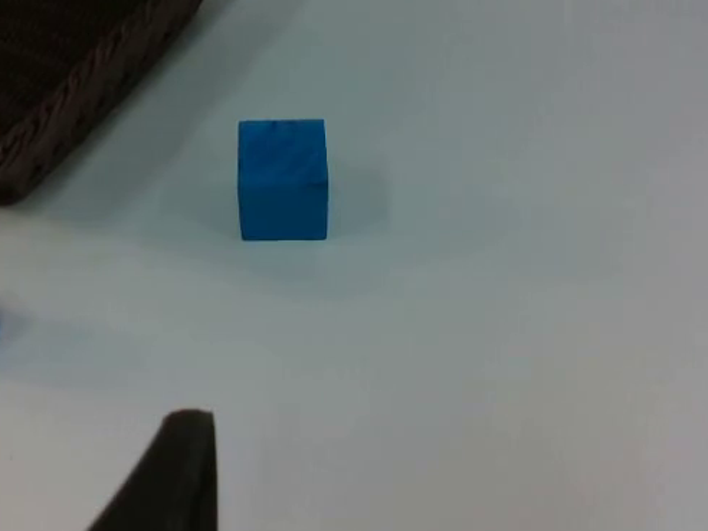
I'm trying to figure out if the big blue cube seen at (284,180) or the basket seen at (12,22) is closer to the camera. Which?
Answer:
big blue cube
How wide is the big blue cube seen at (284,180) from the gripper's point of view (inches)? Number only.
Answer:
1.9
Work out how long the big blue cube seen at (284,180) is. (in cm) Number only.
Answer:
6.8
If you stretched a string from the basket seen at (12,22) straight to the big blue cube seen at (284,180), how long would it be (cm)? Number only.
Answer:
27.4
